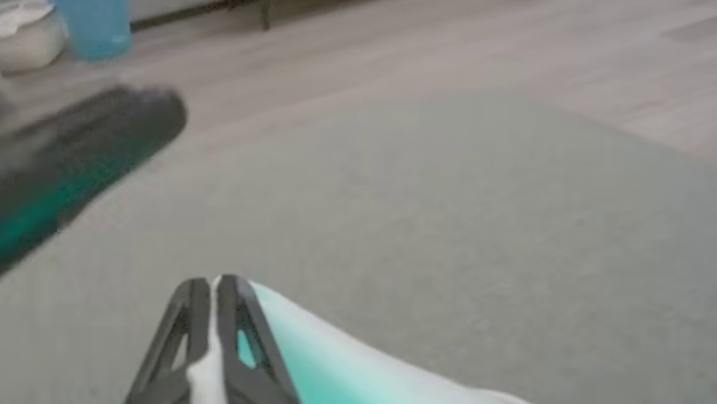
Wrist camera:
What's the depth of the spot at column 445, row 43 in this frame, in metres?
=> Depth: 1.690 m.
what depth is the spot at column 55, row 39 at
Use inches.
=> Somewhere near 67.6 in.
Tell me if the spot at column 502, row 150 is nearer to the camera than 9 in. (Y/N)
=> N
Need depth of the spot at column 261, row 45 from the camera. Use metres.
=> I'd estimate 1.788 m.
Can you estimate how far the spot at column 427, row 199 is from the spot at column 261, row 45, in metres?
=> About 1.541 m apart.
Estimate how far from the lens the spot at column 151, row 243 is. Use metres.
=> Roughly 0.337 m.
